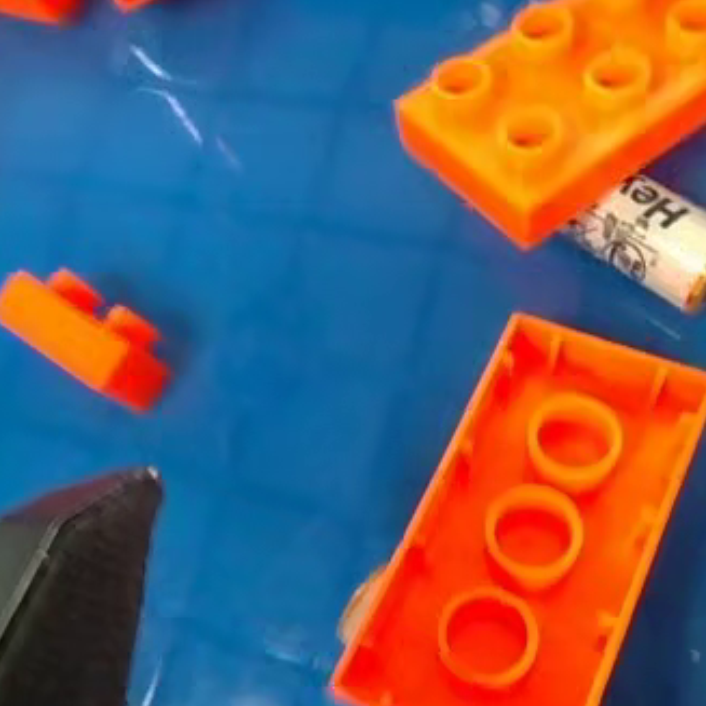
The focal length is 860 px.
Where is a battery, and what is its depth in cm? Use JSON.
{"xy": [653, 234], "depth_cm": 13.0}
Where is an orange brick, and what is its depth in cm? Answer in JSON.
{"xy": [605, 72], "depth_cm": 13.1}
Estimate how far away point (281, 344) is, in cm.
15.9
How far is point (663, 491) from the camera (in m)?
0.116
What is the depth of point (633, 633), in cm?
12.7
